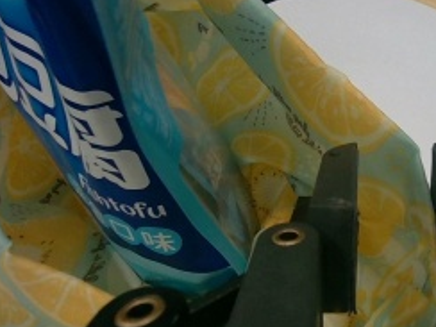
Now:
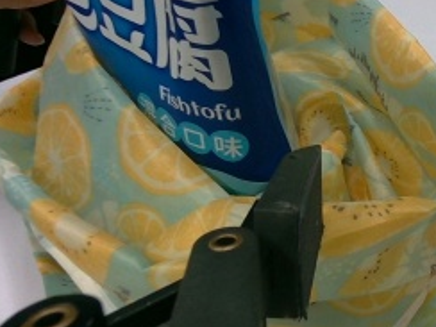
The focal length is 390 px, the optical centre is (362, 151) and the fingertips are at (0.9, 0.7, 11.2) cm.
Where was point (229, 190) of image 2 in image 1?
[170, 279]
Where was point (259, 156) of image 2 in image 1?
[197, 248]
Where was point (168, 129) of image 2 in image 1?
[97, 215]
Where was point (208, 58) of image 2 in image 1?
[113, 159]
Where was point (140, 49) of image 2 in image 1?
[54, 132]
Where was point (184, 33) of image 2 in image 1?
[82, 133]
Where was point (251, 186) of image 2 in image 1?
[195, 277]
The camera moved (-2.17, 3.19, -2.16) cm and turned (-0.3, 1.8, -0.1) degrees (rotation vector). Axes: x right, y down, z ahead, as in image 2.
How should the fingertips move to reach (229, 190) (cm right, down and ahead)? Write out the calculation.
In image 1: (170, 279)
Lens distortion: small
Without the rotation = (170, 279) rotated by (0.3, -1.8, 0.1) degrees = (155, 278)
Shift in y = 278 - 190 = 88 px
Pixels from centre = 278 - 151 = 127 px
Depth = (focal length * move down - pixels from centre * move ahead) / shift = (390 * 3.19 - 127 * (-2.16)) / 88 = (1244.1 - (-274.32)) / 88 = 1518.42 / 88 = 17.3 cm
Right of the camera = (x - centre x) * depth / focal length = (229 - 362) * 17.3 / 390 = -5.9 cm
Down from the camera = (y - centre y) * depth / focal length = (190 - 151) * 17.3 / 390 = 1.7 cm
Offset = (right, down, depth) - fingertips = (-5.9, 1.7, 17.3) - (0.9, 0.7, 11.2) = (-6.8, 1.0, 6.1) cm
Between the fingers? no
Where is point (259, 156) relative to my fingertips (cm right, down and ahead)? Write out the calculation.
In image 1: (197, 248)
Lens distortion: small
Without the rotation = (197, 248) rotated by (0.3, -1.8, 0.1) degrees = (182, 247)
Shift in y = 247 - 156 = 91 px
Pixels from centre = 247 - 151 = 96 px
Depth = (focal length * move down - pixels from centre * move ahead) / shift = (390 * 3.19 - 96 * (-2.16)) / 91 = (1244.1 - (-207.36)) / 91 = 1451.46 / 91 = 16.0 cm
Right of the camera = (x - centre x) * depth / focal length = (259 - 362) * 16.0 / 390 = -4.2 cm
Down from the camera = (y - centre y) * depth / focal length = (156 - 151) * 16.0 / 390 = 0.2 cm
Offset = (right, down, depth) - fingertips = (-4.2, 0.2, 16.0) - (0.9, 0.7, 11.2) = (-5.1, -0.5, 4.8) cm
Between the fingers? no
